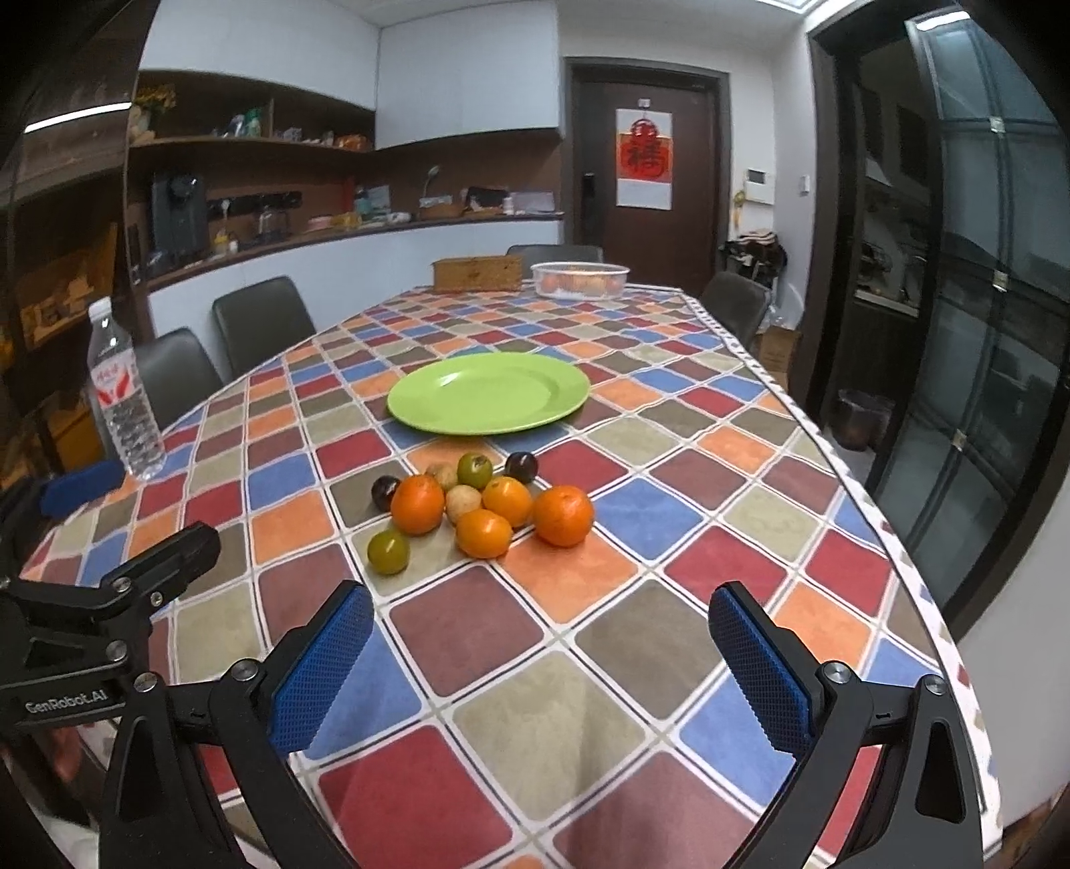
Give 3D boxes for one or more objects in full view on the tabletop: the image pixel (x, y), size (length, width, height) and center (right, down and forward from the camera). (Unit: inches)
- green round fruit: [388, 552], [1.0, 0.7, 0.9], [-3.5, 2.9, 9.2] in

